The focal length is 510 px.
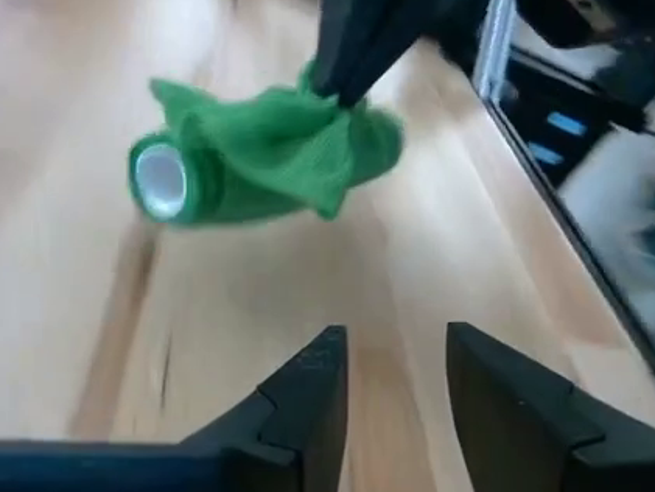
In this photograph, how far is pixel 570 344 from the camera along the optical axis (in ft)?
0.750

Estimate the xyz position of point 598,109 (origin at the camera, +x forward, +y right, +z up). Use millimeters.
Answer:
(580, 317, 159)

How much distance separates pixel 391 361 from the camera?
0.630 feet

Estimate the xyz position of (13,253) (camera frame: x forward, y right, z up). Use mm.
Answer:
(155, -95, -2)

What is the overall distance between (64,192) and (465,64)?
1.325 feet

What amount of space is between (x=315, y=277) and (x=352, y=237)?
0.035 m

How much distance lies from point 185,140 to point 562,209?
28.9 cm

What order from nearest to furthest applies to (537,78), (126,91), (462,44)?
1. (126,91)
2. (462,44)
3. (537,78)

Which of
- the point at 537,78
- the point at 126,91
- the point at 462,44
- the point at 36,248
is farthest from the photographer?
the point at 537,78

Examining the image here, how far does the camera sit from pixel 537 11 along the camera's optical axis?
0.181m

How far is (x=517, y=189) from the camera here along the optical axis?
13.02 inches

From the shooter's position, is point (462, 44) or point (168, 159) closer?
point (168, 159)

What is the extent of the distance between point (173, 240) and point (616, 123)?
591mm

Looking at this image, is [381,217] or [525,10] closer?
[525,10]

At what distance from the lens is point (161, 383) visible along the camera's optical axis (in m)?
0.148

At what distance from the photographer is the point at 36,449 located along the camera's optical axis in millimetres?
35

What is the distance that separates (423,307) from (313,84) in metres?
0.110

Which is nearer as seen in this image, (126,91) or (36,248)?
(36,248)

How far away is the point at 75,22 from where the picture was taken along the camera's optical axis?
0.866 feet

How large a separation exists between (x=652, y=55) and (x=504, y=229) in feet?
1.431

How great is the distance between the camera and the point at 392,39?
153 millimetres

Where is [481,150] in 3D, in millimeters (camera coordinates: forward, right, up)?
(353, 109, 67)

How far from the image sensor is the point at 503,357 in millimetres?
84
